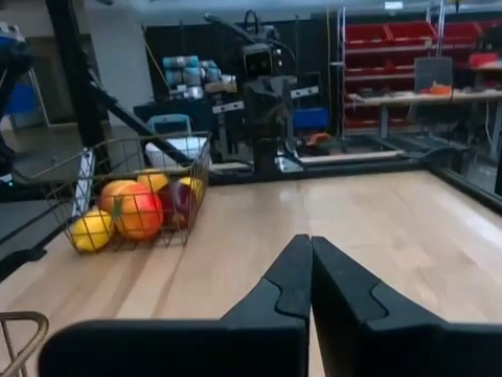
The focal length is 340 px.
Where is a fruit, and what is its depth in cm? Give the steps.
Location: (92, 229)
Edges: (81, 217), (104, 245)
Span in pixels = √((104 − 81)² + (245 − 217)²) = 36 px
Real span ≈ 5.2 cm
Depth = focal length × real span / span in pixels = 340 × 5.2 / 36 = 49.1 cm
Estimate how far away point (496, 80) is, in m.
3.813
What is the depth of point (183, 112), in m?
2.516
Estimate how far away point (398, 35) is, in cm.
396.0
